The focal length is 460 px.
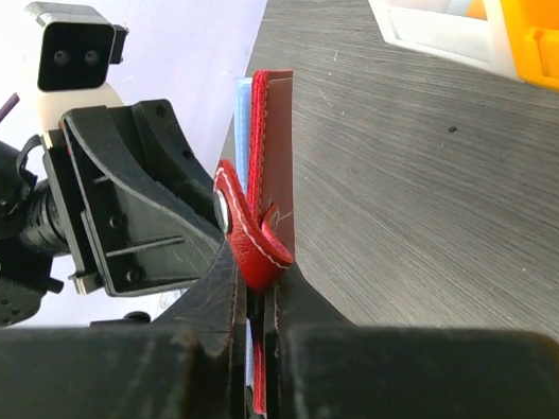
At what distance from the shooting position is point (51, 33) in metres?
0.225

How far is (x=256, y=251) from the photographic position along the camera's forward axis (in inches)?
3.93

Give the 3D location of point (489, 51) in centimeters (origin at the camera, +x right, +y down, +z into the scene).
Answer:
(10.3, -7.7, 22.3)

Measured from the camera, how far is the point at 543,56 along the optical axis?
0.194 meters

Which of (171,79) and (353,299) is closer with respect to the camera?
(353,299)

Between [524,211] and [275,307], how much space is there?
0.196 metres

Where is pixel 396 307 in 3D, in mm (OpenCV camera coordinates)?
(77, 64, 307)

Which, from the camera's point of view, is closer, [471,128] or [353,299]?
[471,128]

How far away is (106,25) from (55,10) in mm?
26

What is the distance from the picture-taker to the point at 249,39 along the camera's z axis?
2.178 ft

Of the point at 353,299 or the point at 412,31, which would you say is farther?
the point at 353,299

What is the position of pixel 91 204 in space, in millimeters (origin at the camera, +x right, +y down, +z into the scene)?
(-93, -3, 223)

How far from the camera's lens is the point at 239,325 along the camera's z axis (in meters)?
0.079

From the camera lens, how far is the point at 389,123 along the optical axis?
34.5 cm

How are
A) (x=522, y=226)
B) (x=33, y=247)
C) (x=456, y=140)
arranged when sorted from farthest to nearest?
(x=33, y=247) > (x=456, y=140) > (x=522, y=226)

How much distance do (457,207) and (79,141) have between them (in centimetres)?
21.3

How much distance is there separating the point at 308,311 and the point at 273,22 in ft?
1.876

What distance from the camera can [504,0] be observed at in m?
0.191

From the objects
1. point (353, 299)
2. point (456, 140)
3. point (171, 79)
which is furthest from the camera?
point (171, 79)

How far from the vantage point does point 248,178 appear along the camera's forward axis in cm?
12.0

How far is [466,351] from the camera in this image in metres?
0.034

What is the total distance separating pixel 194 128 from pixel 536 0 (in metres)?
0.598

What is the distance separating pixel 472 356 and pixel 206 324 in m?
0.052
